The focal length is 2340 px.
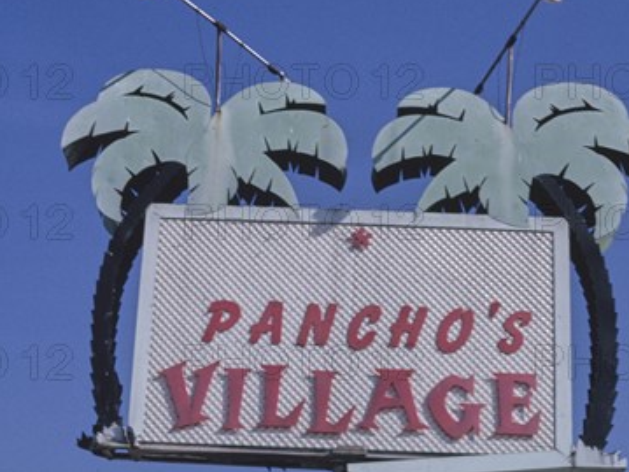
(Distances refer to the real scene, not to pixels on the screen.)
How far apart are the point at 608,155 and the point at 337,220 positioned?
312cm

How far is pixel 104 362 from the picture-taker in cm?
2415

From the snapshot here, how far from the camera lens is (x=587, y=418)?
24.1m

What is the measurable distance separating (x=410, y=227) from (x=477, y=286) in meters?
0.94

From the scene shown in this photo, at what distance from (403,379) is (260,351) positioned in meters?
1.52

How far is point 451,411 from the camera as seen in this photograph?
24.2m

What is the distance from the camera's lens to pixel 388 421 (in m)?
24.1

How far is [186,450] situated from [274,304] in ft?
5.95

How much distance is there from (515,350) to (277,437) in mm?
2672

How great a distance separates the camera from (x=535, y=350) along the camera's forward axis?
24.5m

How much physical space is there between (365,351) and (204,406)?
1.78 meters

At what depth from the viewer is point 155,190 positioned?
2495cm

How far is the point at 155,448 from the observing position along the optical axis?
23.9 m

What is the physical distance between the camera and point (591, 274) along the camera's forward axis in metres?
24.7

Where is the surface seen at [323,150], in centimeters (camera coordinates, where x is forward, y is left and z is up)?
(2507, -9, 92)

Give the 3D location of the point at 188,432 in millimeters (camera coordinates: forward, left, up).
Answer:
(23997, 1292, -2010)

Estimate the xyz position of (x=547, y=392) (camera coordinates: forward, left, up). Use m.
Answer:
(24.31, -2.42, -1.62)

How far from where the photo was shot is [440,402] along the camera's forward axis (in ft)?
79.4
